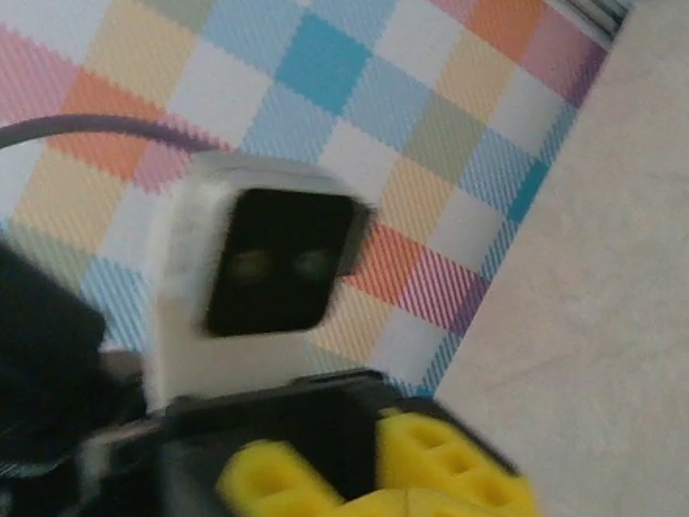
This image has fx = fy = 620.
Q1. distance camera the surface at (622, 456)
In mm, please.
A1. 470 millimeters.

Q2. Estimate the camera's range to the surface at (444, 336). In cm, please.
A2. 82.5 centimeters.

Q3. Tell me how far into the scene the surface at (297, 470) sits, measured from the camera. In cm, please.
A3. 13.3 centimeters.

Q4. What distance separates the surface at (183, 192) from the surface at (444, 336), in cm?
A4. 70.7 centimeters.

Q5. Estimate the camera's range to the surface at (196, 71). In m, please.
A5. 0.688 meters.

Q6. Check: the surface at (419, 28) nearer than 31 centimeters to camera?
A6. No.

